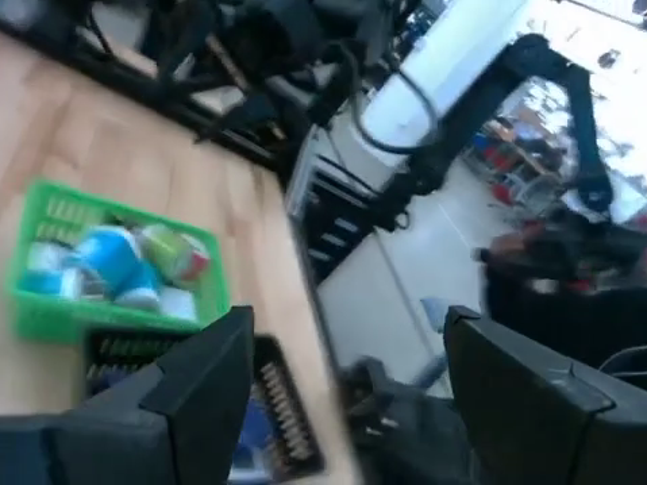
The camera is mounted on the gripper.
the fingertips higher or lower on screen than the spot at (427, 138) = lower
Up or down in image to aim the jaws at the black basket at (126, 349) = down
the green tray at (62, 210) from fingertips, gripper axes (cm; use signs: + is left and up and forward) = [20, -3, 23]
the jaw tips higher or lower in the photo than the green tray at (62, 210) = lower
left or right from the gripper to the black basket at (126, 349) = left
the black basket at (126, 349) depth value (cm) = 28
